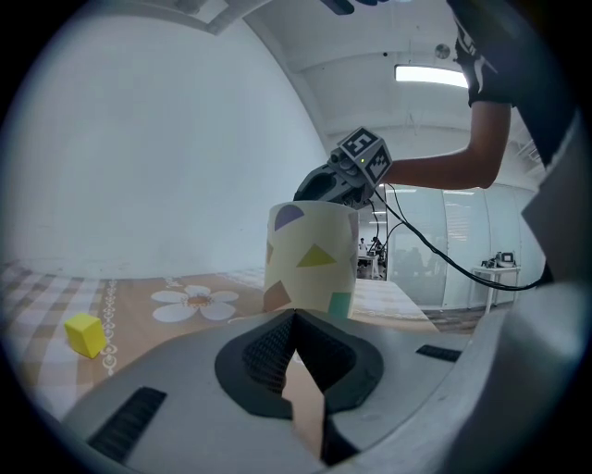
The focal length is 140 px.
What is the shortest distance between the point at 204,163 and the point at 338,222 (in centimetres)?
49.6

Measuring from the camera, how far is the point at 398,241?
211.7 cm

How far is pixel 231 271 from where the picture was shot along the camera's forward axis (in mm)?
516

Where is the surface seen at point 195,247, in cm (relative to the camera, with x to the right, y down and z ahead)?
(-32.7, 3.4, 39.8)

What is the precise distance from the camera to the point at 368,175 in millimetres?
207

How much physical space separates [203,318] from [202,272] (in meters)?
0.305

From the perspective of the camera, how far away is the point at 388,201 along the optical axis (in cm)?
224.5

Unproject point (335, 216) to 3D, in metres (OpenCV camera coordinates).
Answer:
(0.057, -0.030, 0.196)

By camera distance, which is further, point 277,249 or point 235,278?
point 235,278

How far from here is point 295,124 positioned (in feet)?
3.442

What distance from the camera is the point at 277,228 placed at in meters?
0.219

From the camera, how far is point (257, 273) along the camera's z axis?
54.1 centimetres

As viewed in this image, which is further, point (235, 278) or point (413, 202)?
point (413, 202)

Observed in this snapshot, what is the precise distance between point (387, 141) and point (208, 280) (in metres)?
3.473

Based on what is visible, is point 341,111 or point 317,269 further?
point 341,111

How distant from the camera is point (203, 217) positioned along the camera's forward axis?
1.394 feet

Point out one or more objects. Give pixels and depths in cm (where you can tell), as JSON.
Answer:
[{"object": "yellow block", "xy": [85, 334]}, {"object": "container", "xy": [311, 260], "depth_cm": 19.0}]

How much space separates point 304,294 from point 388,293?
1.039 feet
